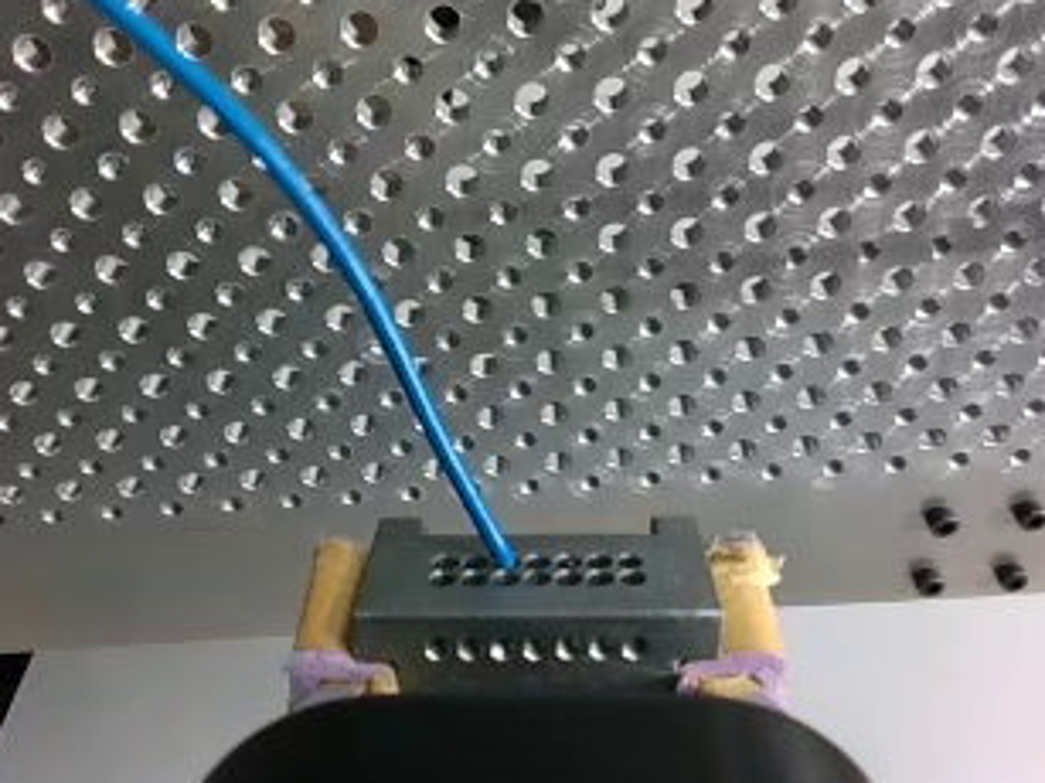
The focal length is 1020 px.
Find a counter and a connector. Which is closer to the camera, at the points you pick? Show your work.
Counter: at (753, 246), depth ≈ 28.2 cm
Connector: at (525, 604), depth ≈ 10.9 cm
Depths: 10.9 < 28.2
Closer to the camera: connector
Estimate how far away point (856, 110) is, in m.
0.26
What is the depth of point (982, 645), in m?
0.87
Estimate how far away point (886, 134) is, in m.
0.26
